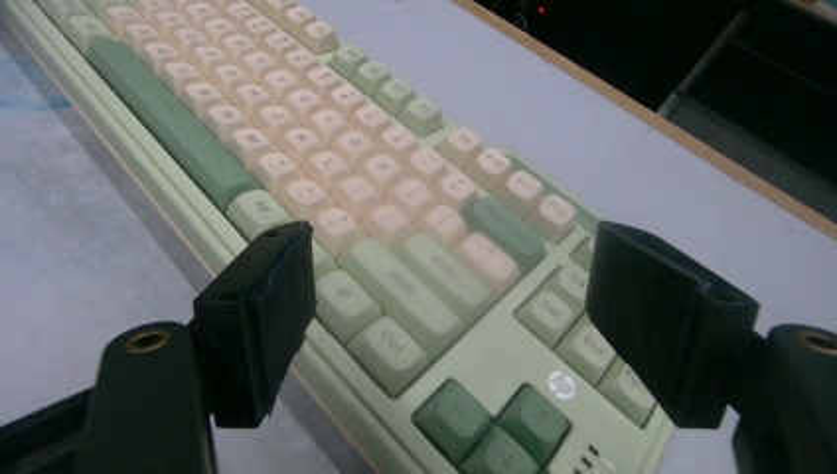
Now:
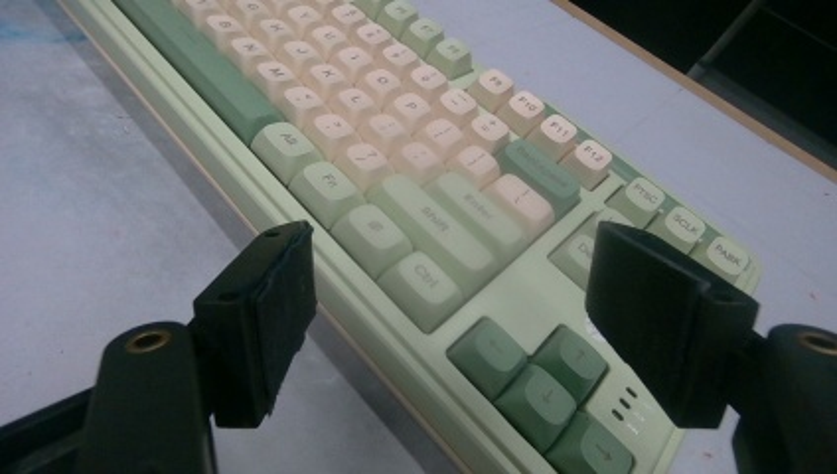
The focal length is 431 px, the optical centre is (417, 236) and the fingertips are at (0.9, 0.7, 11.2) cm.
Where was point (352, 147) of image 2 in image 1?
[324, 212]
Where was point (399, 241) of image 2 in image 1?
[367, 308]
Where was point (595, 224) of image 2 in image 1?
[558, 280]
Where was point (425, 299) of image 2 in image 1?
[391, 365]
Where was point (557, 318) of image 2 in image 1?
[522, 377]
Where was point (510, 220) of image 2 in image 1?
[476, 280]
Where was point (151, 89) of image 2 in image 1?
[130, 157]
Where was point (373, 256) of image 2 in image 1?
[342, 323]
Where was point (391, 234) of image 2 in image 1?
[359, 300]
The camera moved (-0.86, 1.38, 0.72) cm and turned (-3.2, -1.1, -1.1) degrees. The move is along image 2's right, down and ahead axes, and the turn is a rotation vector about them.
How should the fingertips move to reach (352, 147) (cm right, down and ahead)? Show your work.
In image 1: (324, 212)
Lens distortion: small
Corrected for the turn = (324, 212) rotated by (3.2, 1.1, 1.1) degrees = (333, 186)
Parallax in y = 186 − 147 = 39 px
Pixels from centre = 186 − 236 = -50 px
Depth = (focal length × move down − pixels from centre × move ahead) ÷ parallax = (431 × 1.38 − (-50) × 0.72) ÷ 39 = (594.78 − (-36)) ÷ 39 = 630.78 ÷ 39 = 16.2 cm
Right of the camera = (x − centre x) × depth ÷ focal length = (352 − 417) × 16.2 ÷ 431 = -2.4 cm
Down from the camera = (y − centre y) × depth ÷ focal length = (147 − 236) × 16.2 ÷ 431 = -3.3 cm
From the fingertips = (right, down, depth) − fingertips = (-2.4, -3.3, 16.2) − (0.9, 0.7, 11.2) = (-3.3, -4.0, 5.0) cm
Between the fingers? no
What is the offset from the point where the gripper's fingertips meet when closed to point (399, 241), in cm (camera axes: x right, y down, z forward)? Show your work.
In image 1: (367, 308)
Lens distortion: small
Corrected for the turn = (367, 308) rotated by (3.2, 1.1, 1.1) degrees = (375, 282)
Parallax in y = 282 − 241 = 41 px
Pixels from centre = 282 − 236 = 46 px
Depth = (focal length × move down − pixels from centre × move ahead) ÷ parallax = (431 × 1.38 − 46 × 0.72) ÷ 41 = (594.78 − 33.12) ÷ 41 = 561.66 ÷ 41 = 13.7 cm
Right of the camera = (x − centre x) × depth ÷ focal length = (399 − 417) × 13.7 ÷ 431 = -0.6 cm
Down from the camera = (y − centre y) × depth ÷ focal length = (241 − 236) × 13.7 ÷ 431 = 0.2 cm
From the fingertips = (right, down, depth) − fingertips = (-0.6, 0.2, 13.7) − (0.9, 0.7, 11.2) = (-1.5, -0.5, 2.5) cm
Between the fingers? no
